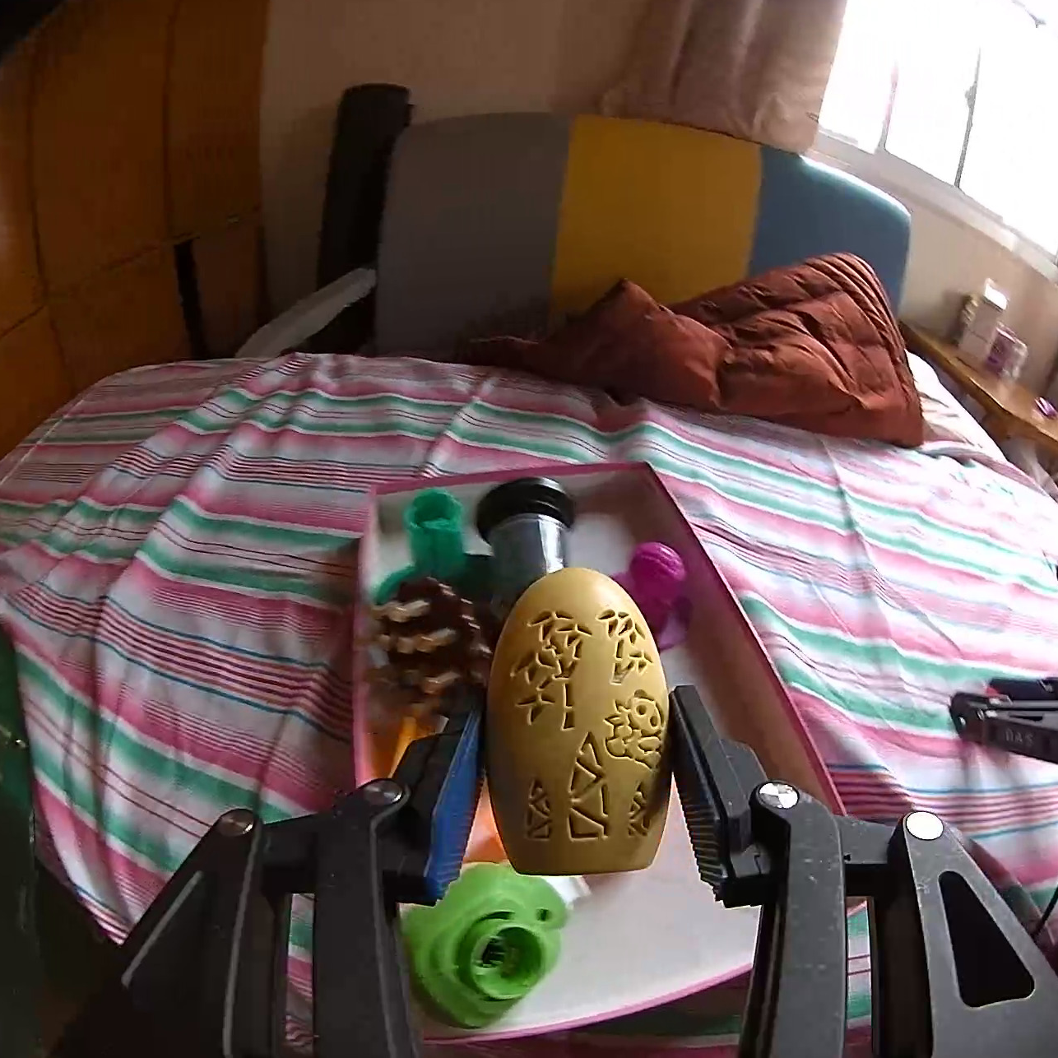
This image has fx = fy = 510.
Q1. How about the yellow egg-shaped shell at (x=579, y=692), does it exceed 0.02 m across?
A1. Yes

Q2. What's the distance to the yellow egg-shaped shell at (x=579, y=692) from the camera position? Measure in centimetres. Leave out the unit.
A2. 10.1

